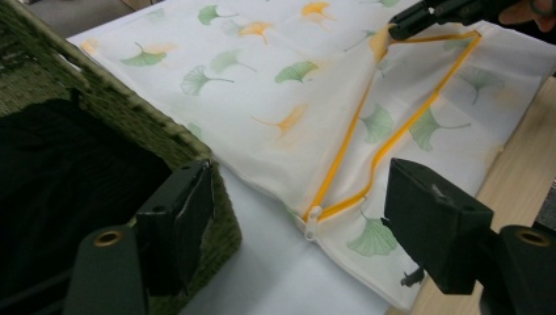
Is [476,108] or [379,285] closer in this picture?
[379,285]

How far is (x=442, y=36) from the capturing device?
1.317 ft

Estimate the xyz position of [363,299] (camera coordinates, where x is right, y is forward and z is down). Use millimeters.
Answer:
(62, 205, 103)

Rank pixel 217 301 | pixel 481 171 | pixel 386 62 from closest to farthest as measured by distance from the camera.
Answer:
pixel 217 301 → pixel 481 171 → pixel 386 62

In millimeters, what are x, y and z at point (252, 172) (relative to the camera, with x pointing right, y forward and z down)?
(-24, 265, 14)

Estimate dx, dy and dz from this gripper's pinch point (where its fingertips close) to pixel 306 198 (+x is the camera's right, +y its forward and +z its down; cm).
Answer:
(1.5, 13.7, 2.9)

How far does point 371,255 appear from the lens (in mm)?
224

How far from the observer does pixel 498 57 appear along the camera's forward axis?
1.238ft

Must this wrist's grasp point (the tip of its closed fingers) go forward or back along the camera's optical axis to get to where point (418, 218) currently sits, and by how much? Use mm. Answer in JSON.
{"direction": "back", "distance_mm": 34}

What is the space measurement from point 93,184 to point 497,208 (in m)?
0.360

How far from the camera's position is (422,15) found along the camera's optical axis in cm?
28.9

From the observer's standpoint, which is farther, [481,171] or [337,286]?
[481,171]

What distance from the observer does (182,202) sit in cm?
7.4

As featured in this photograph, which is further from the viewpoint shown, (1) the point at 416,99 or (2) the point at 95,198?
(1) the point at 416,99

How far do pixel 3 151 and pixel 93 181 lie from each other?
8.6cm

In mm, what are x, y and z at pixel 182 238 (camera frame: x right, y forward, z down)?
(-24, 72, 20)

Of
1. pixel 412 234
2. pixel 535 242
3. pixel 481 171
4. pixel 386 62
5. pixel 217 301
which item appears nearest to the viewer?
pixel 535 242

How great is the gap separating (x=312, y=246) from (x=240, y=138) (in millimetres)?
127

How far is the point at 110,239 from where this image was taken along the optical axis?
0.067 m

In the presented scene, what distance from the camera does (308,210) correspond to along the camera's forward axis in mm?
243

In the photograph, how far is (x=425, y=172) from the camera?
0.087m

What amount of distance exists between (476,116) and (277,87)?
226 mm

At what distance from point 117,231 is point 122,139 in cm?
22.3

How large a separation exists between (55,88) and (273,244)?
0.305 meters

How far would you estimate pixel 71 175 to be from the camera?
0.236m

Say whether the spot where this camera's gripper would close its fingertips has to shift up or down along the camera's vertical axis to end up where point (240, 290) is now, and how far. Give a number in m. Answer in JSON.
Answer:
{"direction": "down", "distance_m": 0.088}

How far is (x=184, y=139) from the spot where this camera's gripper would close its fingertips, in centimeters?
7.3
